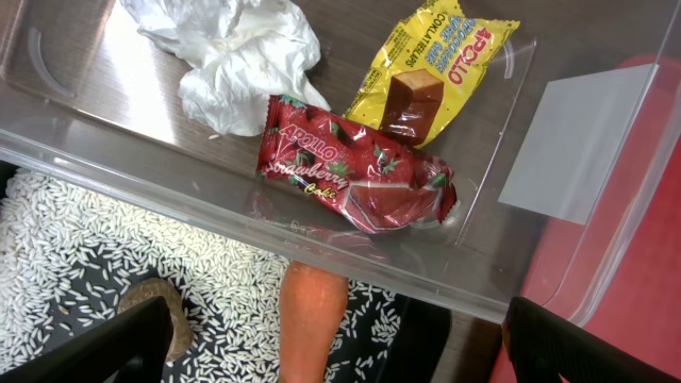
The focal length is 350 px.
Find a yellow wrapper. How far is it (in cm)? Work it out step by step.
Position in the image: (438, 51)
Edge pixels: (388, 39), (469, 95)
Span in pixels = √((469 - 388)² + (95 - 39)²) = 98 px
Real span ≈ 5.3 cm
Depth = focal length × real span / span in pixels = 350 × 5.3 / 98 = 18.9 cm
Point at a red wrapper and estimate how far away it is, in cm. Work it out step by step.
Position in the image: (377, 180)
Edge pixels: (263, 133), (445, 214)
Span in pixels = √((445 - 263)² + (214 - 133)²) = 199 px
Real span ≈ 10.7 cm
Depth = focal length × real span / span in pixels = 350 × 10.7 / 199 = 18.8 cm
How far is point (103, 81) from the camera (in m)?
0.190
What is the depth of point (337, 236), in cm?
17.7
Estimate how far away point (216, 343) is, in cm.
21.5
